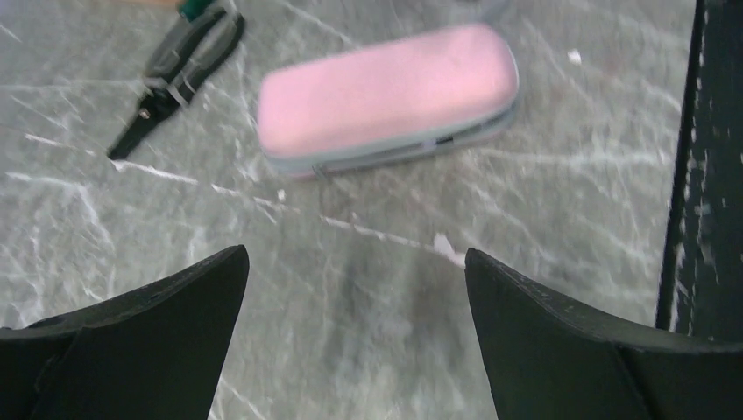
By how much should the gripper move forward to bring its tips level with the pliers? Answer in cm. about 24.0 centimetres
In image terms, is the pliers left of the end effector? yes
